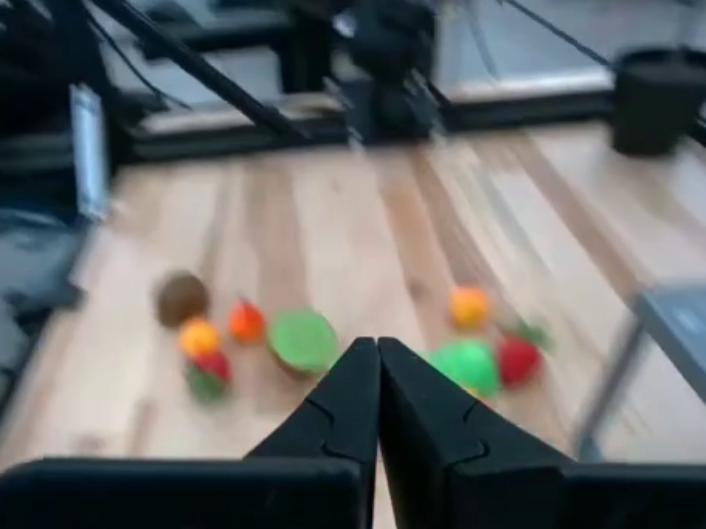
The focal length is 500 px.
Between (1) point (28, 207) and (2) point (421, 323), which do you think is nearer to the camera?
(2) point (421, 323)

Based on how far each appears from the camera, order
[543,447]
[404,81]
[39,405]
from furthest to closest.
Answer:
[404,81] > [39,405] > [543,447]

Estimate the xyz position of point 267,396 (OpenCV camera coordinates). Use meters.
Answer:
(-0.064, 0.098, 0.370)

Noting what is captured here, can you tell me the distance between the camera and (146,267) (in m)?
0.49

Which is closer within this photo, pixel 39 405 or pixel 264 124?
pixel 39 405

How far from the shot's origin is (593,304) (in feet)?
1.42

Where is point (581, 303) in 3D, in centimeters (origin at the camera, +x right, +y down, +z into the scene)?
(19.3, 3.3, 43.5)

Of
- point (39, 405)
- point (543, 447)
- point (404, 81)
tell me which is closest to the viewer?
point (543, 447)

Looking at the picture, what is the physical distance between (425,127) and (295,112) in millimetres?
198

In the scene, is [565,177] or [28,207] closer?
[565,177]

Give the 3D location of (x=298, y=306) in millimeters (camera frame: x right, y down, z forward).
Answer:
(-49, 37, 445)

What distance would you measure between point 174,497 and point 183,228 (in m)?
0.54

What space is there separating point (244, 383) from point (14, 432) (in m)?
0.17

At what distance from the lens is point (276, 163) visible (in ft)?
2.12

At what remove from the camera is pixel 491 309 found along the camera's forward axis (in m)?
0.43

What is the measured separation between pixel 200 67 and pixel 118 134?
0.14 m

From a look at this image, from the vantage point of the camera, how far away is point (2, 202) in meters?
0.72

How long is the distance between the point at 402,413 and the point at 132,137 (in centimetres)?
67.4

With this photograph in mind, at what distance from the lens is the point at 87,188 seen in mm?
575

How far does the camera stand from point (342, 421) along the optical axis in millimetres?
67

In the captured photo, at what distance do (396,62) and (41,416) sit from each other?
52.4 centimetres

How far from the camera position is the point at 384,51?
60.1 centimetres

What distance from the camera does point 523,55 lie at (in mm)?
3476
